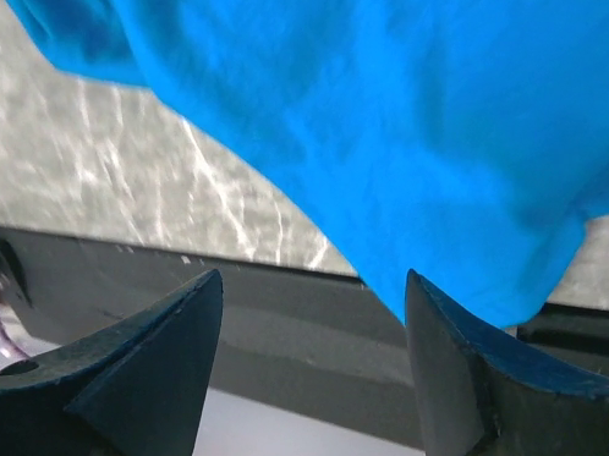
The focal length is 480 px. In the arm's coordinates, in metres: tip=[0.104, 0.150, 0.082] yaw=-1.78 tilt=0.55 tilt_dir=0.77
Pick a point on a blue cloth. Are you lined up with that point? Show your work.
Blue cloth: at (456, 98)
Going straight down, the gripper lands at: (398, 181)
Offset right in the picture ~ 0.019 m
Offset up in the picture ~ 0.039 m
Picture right, in the arm's axes = (cos(yaw), sin(yaw)) = (cos(-1.78), sin(-1.78)) = (-0.208, -0.978)
Picture up, in the arm's axes = (-sin(yaw), cos(yaw)) = (0.978, -0.208)
Move = offset right * picture right + offset up * picture up = 0.019 * (-0.208, -0.978) + 0.039 * (0.978, -0.208) = (0.034, -0.027) m
Goal = tip + move = (0.104, 0.150) + (0.034, -0.027) = (0.138, 0.123) m
Distance to move = sqrt(0.034**2 + (-0.027)**2) = 0.043 m
Lined up (within 0.02 m)? 0.043 >= 0.02, so no
